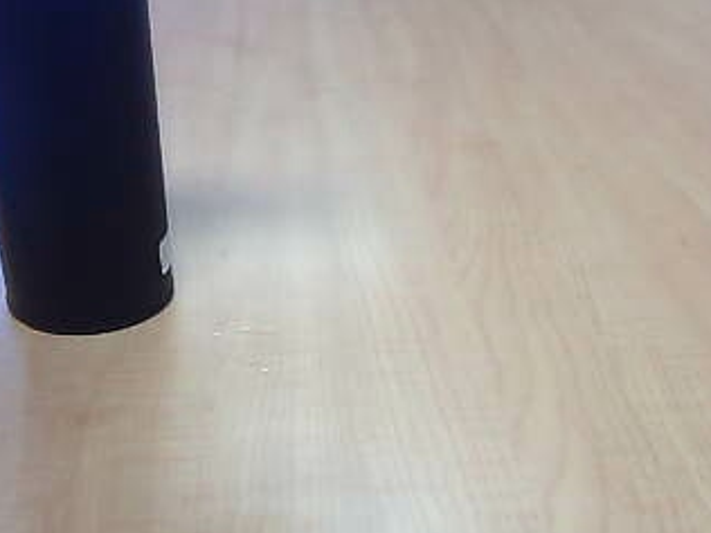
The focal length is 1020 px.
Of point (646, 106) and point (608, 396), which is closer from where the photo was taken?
point (608, 396)

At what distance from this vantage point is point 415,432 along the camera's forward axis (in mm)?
351

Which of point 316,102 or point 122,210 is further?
point 316,102

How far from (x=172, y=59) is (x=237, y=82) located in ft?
0.200

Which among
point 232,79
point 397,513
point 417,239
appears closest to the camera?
point 397,513

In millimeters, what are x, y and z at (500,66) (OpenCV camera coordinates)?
(101, -140, 712)

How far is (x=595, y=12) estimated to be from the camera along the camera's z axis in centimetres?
83.7

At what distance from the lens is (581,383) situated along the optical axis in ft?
1.238

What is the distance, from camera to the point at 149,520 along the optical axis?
313 millimetres

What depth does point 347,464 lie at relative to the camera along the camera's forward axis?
33.7cm

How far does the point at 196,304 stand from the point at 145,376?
0.053 m

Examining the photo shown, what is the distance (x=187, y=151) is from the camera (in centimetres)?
56.7

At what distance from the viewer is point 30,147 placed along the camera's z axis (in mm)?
369

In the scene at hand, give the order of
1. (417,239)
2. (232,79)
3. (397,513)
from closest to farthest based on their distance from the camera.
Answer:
1. (397,513)
2. (417,239)
3. (232,79)

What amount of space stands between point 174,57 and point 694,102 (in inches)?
13.68

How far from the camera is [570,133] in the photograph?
0.602 m

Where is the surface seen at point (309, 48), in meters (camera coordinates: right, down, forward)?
(-0.032, -0.155, 0.736)

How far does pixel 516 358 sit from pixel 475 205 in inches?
5.43

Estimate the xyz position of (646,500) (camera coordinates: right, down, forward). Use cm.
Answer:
(9.3, 7.5, 32.1)

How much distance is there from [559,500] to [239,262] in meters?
0.196

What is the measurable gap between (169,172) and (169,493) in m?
0.252

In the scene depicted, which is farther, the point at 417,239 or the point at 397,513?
the point at 417,239

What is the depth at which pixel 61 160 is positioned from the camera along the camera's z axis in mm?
372
